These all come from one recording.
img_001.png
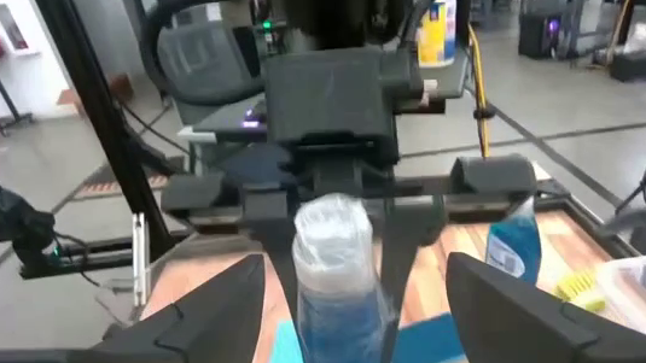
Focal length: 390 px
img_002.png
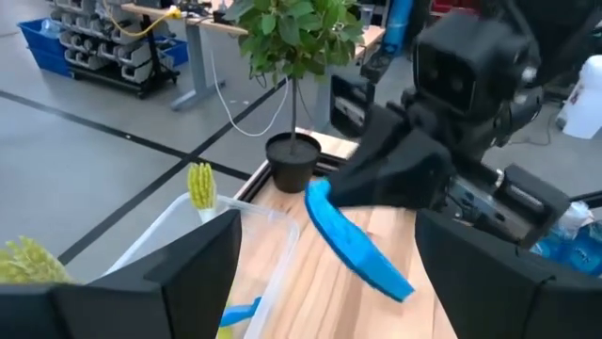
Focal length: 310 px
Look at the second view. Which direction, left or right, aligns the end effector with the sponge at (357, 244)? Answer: Right
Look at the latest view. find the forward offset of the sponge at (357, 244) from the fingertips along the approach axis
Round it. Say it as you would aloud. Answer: Four centimetres
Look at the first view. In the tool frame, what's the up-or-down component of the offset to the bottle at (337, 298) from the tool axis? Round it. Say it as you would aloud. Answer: Down: three centimetres
